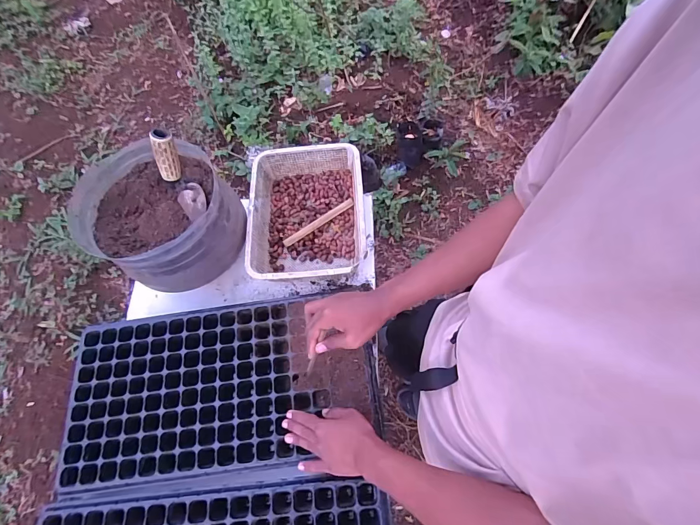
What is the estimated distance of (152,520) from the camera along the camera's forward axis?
1.796 feet

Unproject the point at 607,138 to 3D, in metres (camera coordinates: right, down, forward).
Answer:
(0.166, -0.080, 0.234)

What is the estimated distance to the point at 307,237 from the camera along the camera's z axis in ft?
2.460

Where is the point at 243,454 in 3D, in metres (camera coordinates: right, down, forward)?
(-0.170, 0.306, 0.581)

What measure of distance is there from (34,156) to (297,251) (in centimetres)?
187.7

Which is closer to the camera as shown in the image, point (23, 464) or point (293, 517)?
point (293, 517)

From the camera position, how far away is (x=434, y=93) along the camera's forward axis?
178.0 cm

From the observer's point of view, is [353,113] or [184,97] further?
[184,97]

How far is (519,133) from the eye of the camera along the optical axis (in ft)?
5.682

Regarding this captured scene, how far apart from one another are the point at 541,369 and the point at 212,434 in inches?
21.20

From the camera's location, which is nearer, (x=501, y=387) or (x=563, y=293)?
(x=563, y=293)

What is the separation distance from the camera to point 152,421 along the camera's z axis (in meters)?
0.608

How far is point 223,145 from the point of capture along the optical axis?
1.821 meters

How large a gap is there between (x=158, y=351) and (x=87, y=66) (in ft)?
7.560

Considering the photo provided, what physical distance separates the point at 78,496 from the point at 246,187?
1366 millimetres

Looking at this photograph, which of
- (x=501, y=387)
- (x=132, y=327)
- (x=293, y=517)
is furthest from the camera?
(x=132, y=327)

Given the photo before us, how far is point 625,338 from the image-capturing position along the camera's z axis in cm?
19.1

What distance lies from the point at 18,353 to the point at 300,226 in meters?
1.418

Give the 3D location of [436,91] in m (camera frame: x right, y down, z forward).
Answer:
(0.426, -0.837, 1.785)

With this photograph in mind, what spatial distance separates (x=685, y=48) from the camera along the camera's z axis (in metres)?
0.194

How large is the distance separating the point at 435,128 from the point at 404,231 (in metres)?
0.436

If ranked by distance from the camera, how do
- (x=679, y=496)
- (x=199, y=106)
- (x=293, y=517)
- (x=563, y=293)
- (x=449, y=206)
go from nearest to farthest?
(x=679, y=496)
(x=563, y=293)
(x=293, y=517)
(x=449, y=206)
(x=199, y=106)

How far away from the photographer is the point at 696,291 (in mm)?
161
